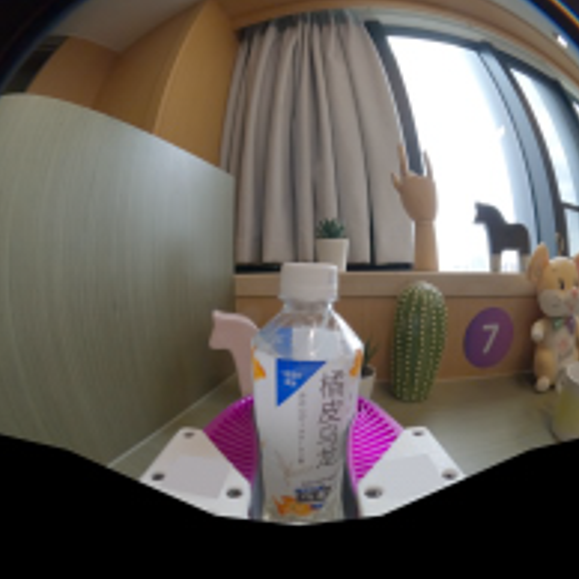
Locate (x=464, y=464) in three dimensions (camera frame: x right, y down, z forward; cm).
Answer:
(19.2, 19.6, 18.7)

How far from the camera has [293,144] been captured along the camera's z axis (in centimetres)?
73.3

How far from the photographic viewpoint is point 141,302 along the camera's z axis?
28.3 centimetres

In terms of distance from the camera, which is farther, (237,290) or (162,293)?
(237,290)

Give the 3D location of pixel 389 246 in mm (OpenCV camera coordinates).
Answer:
(282, -123, 697)

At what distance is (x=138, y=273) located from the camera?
277mm

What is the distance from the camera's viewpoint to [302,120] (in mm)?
708

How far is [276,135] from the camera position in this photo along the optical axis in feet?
2.289

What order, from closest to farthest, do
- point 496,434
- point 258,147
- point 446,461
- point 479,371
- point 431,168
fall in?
point 446,461, point 496,434, point 479,371, point 431,168, point 258,147

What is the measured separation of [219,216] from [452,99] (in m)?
1.273

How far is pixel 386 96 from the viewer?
693mm

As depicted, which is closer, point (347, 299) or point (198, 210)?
point (198, 210)

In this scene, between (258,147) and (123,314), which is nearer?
(123,314)

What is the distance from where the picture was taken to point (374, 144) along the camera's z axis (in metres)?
0.694

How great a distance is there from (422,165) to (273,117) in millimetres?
566

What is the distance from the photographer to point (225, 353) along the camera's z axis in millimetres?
477

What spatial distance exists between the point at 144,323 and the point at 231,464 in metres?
0.264

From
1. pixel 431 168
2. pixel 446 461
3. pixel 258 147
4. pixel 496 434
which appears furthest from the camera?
pixel 258 147

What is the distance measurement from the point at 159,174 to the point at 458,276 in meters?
0.489

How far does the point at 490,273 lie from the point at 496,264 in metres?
0.103

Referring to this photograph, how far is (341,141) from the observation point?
69.3cm

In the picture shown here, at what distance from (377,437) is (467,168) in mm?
1223

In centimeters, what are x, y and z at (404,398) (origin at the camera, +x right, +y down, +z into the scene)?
(18.0, 17.3, 35.9)
